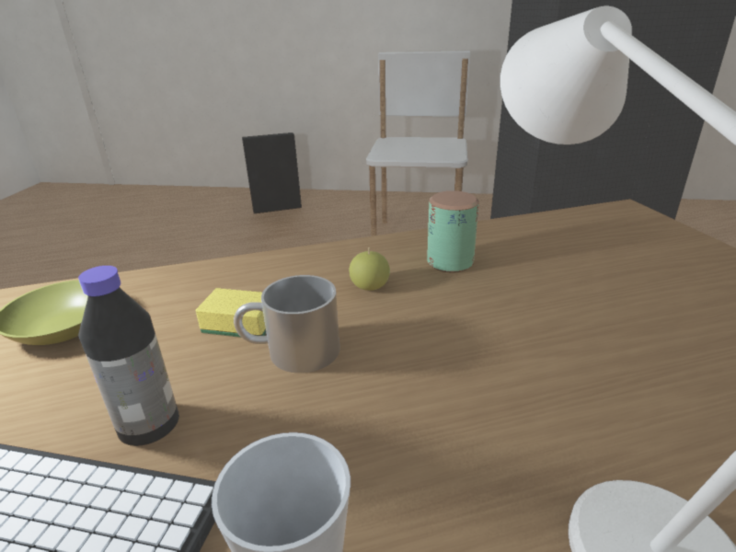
Input: How much distance separates the camera from the bowl seen at (44, 315)? Measure in centimeters. Just the number.
Output: 67.8
Input: how far away is the bottle seen at (126, 360) from the camera in this shot
Measure in centimeters. Just the number.
Output: 43.4
Input: Need depth of the mug seen at (296, 330) from the camera. Measure in centimeters. Just the number.
Output: 53.9
Input: quick q: pixel (205, 318) farther from cam than the can seen at (452, 231)?
Output: no
Input: When you look at this picture and think about how far things are from the camera, which would you say is nearer, pixel (222, 331) or pixel (727, 489)?
Output: pixel (727, 489)
Input: Compute the depth of pixel (700, 94) in camera coordinates. Measure in centimeters. Just the number.
Output: 29.4
Input: What's the z-distance of pixel (151, 281) from the camera? Measure in centimeters. Just the number.
Output: 76.7
